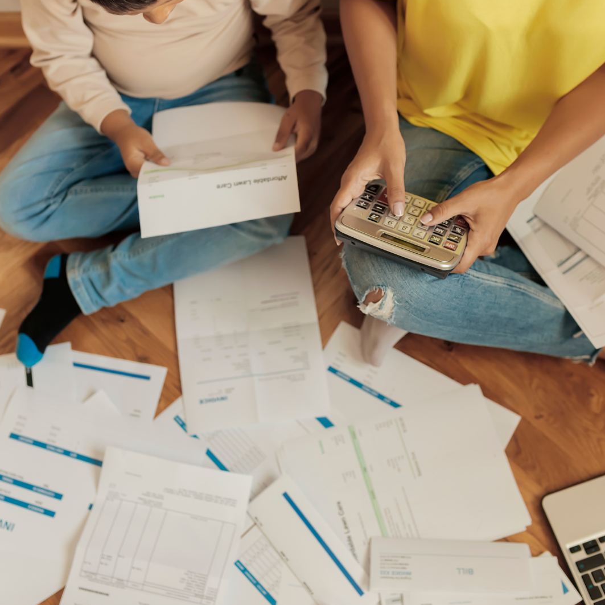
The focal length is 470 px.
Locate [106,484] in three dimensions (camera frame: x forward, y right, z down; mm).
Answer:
(715, -298, 275)

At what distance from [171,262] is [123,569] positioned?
1.51 feet

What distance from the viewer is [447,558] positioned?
67cm

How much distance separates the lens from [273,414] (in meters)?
0.76

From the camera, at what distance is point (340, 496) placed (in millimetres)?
711

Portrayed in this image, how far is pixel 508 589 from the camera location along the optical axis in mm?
656

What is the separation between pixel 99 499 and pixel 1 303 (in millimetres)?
399

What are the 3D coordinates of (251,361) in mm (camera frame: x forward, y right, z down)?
(798, -87, 100)

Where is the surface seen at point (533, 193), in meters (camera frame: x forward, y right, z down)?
(0.70, 0.35, -0.16)

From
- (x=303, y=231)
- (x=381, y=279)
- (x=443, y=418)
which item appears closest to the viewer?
(x=381, y=279)

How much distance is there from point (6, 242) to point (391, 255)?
0.74 metres

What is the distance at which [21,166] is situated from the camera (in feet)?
2.49

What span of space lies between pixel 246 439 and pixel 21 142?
2.52ft

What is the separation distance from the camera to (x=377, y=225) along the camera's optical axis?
546 millimetres

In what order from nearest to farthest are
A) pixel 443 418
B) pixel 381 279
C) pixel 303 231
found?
pixel 381 279
pixel 443 418
pixel 303 231

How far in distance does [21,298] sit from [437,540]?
80 centimetres

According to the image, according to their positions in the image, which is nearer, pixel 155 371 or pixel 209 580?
pixel 209 580

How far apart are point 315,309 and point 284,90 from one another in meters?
0.52

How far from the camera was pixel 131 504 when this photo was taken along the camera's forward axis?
70 centimetres

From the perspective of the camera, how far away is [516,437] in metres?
0.76

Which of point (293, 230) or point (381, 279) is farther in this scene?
point (293, 230)

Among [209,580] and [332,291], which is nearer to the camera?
[209,580]

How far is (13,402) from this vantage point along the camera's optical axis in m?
0.76
